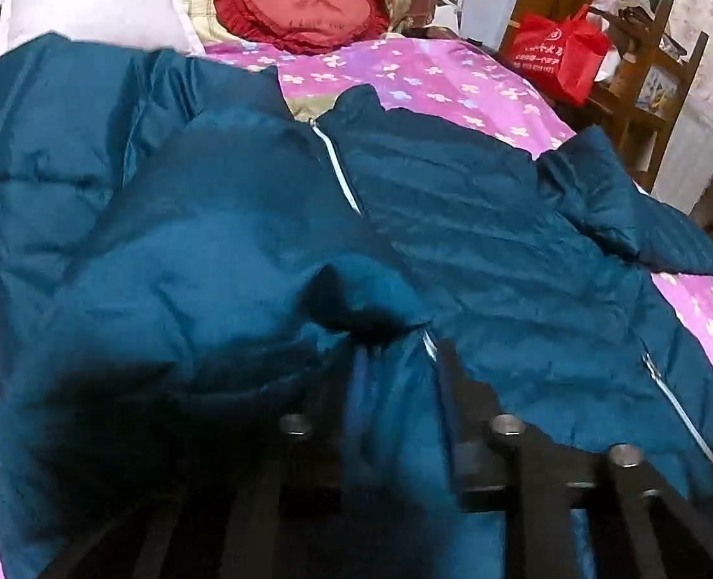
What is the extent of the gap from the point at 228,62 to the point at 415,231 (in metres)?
0.547

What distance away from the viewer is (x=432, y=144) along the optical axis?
0.403m

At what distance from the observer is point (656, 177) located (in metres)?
1.208

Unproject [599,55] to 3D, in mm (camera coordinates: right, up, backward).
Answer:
(755, 734, -902)

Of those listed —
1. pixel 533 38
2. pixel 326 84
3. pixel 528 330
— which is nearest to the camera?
pixel 528 330

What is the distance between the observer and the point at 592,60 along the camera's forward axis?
2.999 ft

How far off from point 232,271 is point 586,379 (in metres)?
0.221

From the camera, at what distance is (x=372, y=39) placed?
0.844m

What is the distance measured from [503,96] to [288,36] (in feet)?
1.630

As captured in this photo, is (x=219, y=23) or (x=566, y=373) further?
(x=219, y=23)

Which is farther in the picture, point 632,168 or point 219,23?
point 632,168

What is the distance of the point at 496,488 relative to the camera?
0.209ft

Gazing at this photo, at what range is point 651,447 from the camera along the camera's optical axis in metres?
0.194

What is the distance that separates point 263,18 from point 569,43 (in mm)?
907

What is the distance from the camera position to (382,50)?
78.0cm

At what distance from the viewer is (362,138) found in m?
0.392

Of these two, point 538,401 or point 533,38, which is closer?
point 538,401

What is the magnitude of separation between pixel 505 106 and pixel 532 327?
1.840 feet

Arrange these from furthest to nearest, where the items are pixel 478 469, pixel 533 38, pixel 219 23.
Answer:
pixel 533 38, pixel 219 23, pixel 478 469

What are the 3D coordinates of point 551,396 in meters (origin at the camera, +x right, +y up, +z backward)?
(0.111, -0.064, -0.202)

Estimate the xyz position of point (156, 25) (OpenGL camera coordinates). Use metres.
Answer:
(-0.378, 0.459, -0.525)

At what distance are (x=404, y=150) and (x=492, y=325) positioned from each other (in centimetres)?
23.2

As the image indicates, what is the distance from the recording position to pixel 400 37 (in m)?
0.859
